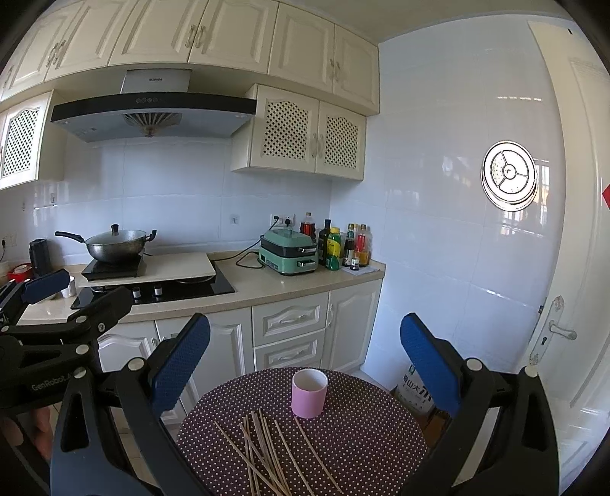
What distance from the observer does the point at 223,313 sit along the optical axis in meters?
0.86

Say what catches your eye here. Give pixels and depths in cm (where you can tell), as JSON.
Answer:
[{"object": "cloth", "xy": [374, 438], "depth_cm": 39.0}, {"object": "bag", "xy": [417, 388], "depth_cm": 92.9}, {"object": "white door", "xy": [572, 267]}]

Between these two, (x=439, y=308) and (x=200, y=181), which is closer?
(x=439, y=308)

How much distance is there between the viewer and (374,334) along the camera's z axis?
142.0cm

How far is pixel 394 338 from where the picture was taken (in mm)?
1278

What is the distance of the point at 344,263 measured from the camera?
4.570 ft

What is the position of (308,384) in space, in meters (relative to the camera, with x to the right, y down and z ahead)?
(0.010, 0.323, 0.499)

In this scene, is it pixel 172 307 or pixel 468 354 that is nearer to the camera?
pixel 172 307

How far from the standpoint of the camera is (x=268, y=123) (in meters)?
1.02

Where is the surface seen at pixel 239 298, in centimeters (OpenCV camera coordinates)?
(-25.7, 19.6, 89.7)

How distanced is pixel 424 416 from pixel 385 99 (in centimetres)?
180.8

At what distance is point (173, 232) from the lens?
1.18 meters

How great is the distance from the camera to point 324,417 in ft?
1.52

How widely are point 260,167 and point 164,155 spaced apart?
0.58 metres

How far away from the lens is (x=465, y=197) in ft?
2.88

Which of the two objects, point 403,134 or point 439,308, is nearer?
point 439,308

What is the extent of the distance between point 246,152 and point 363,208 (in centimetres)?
79.6

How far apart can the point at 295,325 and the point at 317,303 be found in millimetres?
148
